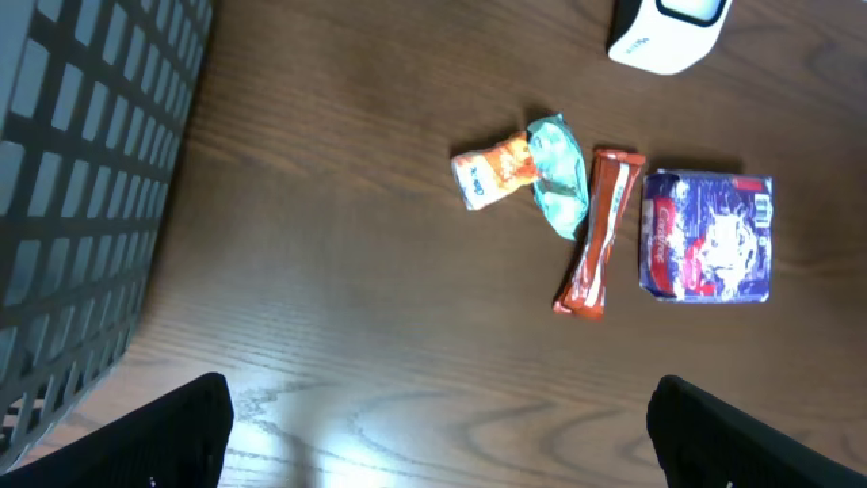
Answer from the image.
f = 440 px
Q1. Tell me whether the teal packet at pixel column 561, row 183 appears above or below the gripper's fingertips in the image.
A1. Above

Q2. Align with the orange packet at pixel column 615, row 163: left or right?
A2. Right

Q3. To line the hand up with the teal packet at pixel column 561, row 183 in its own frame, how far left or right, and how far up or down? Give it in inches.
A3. Right: 4.6 inches, down: 2.3 inches

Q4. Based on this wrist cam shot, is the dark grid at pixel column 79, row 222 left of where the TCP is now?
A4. Yes

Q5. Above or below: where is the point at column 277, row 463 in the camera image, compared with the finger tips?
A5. Below

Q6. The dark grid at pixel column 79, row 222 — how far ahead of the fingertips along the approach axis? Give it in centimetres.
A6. 12.1 centimetres

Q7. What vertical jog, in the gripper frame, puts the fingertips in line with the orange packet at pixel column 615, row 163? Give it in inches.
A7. Down: 2.0 inches

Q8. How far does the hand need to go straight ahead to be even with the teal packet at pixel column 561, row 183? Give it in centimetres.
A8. 32.4 centimetres

